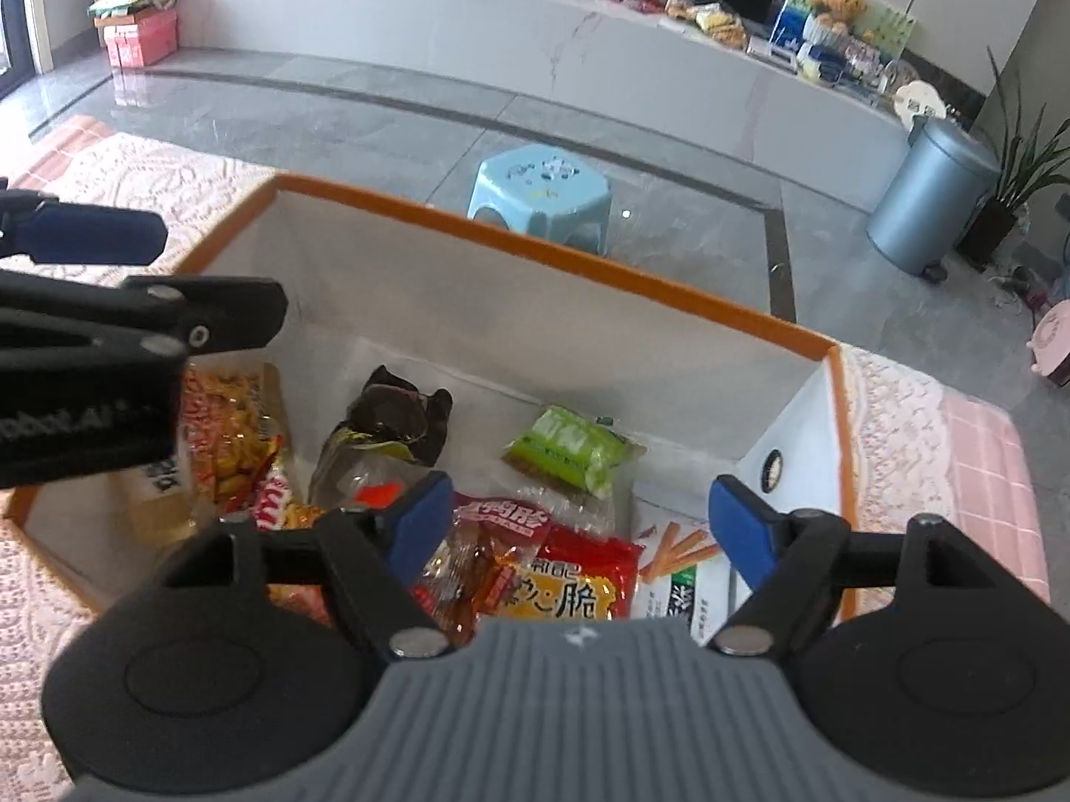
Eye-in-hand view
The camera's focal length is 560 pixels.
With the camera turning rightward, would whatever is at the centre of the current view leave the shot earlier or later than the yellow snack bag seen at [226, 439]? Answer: later
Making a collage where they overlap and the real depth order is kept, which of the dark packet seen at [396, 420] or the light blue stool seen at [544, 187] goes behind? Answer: the light blue stool
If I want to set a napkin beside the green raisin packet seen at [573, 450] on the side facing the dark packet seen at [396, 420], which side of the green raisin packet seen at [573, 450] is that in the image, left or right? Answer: left
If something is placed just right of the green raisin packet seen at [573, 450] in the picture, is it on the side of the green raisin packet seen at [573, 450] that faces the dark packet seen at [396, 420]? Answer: no
